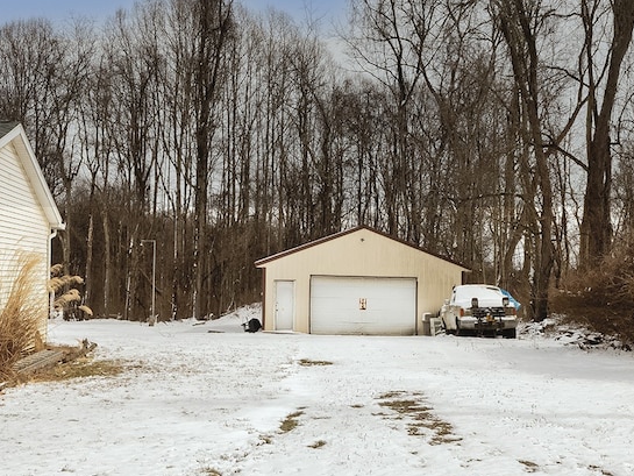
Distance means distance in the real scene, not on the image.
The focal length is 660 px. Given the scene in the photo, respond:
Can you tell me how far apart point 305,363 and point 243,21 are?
90.4 ft

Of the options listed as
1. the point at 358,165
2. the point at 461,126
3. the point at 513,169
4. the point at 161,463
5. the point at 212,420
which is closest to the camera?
the point at 161,463

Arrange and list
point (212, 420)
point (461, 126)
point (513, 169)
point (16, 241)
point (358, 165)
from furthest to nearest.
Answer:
point (358, 165) > point (461, 126) > point (513, 169) > point (16, 241) > point (212, 420)

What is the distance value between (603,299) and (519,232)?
13.8 m

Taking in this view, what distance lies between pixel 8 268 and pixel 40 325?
6.33 feet

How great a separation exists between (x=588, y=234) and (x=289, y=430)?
16140 millimetres

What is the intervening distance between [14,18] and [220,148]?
13.0m

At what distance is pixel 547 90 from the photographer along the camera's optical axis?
2361cm

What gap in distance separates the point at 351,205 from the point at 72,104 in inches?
666

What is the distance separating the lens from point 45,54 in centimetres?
3522

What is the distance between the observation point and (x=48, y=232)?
17.0 metres

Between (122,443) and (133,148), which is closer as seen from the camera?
(122,443)

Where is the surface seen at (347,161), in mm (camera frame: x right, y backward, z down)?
(1787, -39178, -4531)

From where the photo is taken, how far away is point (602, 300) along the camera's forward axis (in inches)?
580

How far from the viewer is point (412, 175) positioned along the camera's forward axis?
36520 mm

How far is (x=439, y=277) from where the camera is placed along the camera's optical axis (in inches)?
1033

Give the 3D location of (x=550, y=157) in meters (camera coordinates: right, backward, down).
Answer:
(11.30, -32.09, -3.88)

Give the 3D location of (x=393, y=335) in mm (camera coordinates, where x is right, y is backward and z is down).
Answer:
(2978, -25705, 3789)

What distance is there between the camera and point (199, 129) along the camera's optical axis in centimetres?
3258

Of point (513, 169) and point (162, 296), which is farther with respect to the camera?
point (162, 296)

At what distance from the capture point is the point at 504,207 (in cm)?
3230

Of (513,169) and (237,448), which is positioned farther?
(513,169)

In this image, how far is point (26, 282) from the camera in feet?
40.1
